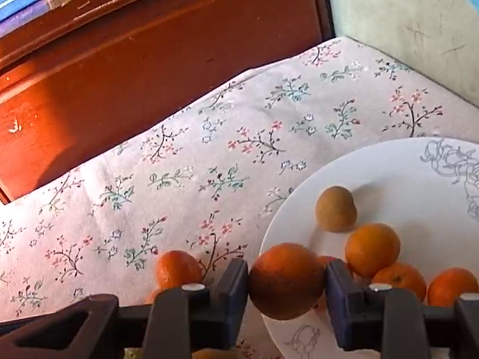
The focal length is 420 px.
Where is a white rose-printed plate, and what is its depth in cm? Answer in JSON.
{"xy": [460, 204], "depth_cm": 27.1}
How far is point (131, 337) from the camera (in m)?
0.086
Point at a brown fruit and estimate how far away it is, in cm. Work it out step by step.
Position in the image: (288, 275)
Edges: (258, 309), (314, 254)
Size in pixels = √((314 - 258)² + (309 - 254)²) = 78 px
Actual size ≈ 2.7 cm
Depth = focal length × actual size / size in pixels = 420 × 2.7 / 78 = 14.5 cm
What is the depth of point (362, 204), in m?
0.294
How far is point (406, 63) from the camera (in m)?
0.408
